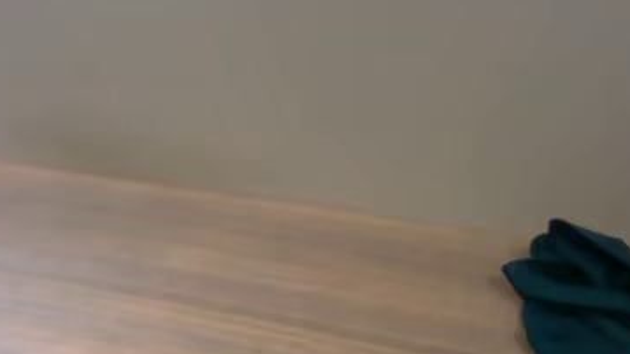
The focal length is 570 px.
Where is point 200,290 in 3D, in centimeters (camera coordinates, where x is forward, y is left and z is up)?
(47.9, 9.7, -9.7)

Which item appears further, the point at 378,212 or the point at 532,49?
the point at 378,212

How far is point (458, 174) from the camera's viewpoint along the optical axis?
59.8cm

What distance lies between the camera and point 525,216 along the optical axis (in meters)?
0.59

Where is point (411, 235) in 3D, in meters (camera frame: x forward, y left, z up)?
(0.590, -0.101, -0.062)

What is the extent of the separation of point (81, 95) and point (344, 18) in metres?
0.33

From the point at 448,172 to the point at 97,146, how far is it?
1.385 ft

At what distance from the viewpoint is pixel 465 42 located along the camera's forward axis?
549mm

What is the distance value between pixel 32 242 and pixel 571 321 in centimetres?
48.7

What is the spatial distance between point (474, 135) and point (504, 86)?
0.06 meters

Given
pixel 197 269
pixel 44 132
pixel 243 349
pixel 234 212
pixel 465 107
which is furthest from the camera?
pixel 44 132

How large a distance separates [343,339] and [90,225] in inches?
12.21

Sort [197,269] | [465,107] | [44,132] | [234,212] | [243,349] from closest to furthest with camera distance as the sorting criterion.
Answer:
[243,349] → [197,269] → [465,107] → [234,212] → [44,132]

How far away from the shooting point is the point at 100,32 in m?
0.65

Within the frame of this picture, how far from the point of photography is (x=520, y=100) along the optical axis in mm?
555

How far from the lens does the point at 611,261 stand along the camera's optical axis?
1.504 feet

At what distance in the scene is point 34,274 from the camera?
490 mm

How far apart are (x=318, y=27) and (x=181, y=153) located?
0.732 feet

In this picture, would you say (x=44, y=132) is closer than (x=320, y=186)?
No

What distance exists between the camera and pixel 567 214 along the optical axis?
0.58 metres

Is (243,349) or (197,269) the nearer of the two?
(243,349)

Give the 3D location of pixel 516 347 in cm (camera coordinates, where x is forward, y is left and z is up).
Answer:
(41.9, -15.2, -12.9)

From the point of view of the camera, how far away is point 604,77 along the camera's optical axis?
20.80 inches
